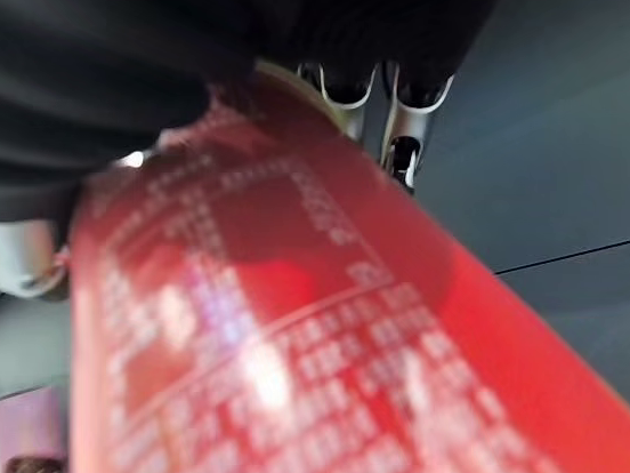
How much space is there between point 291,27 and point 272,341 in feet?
0.17

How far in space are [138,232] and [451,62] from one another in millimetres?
75

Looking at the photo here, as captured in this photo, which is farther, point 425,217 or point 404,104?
point 404,104

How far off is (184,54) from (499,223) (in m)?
0.29

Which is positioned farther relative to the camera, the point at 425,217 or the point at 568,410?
the point at 425,217

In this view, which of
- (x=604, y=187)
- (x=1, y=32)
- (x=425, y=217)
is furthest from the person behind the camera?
(x=604, y=187)

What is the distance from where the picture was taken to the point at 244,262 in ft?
0.19

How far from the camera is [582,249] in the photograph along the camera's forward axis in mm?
259

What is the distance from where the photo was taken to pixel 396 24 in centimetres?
7.0

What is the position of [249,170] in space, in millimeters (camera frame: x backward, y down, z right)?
(-69, -13, -13)

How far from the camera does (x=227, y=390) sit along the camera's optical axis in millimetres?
48

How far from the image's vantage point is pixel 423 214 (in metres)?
0.07

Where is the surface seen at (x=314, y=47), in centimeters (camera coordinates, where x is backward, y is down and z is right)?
(-7.1, -3.7, 0.0)

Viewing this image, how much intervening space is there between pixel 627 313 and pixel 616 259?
0.04m

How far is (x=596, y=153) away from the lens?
0.832 feet

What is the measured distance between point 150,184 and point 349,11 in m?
0.05

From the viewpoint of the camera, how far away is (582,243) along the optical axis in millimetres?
259

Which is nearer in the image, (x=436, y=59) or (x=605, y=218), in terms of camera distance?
(x=436, y=59)

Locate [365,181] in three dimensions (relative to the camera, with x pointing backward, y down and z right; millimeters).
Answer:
(-71, -11, 10)

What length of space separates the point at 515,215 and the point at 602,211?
5.2 cm

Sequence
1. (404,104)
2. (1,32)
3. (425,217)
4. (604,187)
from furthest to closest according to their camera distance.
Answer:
(604,187) → (404,104) → (425,217) → (1,32)

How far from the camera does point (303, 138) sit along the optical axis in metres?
0.08

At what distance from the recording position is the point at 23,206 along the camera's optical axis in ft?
0.22
